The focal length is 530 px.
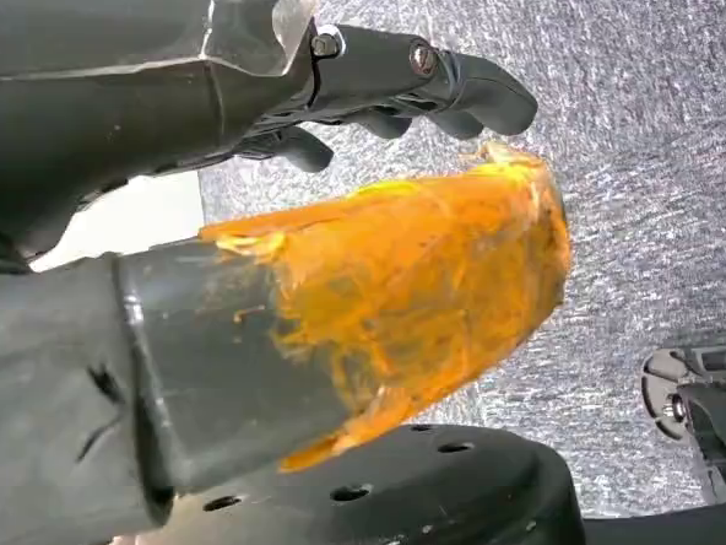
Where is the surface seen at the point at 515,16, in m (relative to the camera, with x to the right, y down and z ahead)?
(0.175, -0.293, 0.587)

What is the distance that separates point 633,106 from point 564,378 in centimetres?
29.6

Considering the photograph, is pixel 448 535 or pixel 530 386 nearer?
pixel 448 535

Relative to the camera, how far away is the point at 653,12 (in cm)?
47.9

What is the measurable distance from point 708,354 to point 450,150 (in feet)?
1.212

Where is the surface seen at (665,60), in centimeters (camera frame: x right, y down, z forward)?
(28.6, -20.0, 47.5)

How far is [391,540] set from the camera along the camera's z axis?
0.292 feet

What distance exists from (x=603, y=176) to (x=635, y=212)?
0.167 ft

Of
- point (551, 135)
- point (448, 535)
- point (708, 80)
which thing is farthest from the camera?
point (551, 135)

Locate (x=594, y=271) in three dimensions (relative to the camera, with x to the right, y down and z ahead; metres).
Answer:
(0.245, -0.001, 0.541)

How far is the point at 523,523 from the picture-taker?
9.4cm

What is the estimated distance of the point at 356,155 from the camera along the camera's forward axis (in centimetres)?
79.0

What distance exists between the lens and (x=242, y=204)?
3.411 feet

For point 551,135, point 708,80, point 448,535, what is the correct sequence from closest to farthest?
point 448,535, point 708,80, point 551,135

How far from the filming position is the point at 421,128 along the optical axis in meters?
0.694

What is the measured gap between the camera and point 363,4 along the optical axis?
0.769 meters

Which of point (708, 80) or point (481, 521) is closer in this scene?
point (481, 521)

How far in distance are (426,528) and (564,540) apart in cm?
3.0

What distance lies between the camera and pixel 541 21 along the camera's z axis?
565 mm

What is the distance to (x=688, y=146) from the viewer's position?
1.526 feet

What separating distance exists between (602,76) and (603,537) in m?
0.490

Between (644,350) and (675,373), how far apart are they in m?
0.038

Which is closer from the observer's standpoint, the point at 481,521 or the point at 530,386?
the point at 481,521
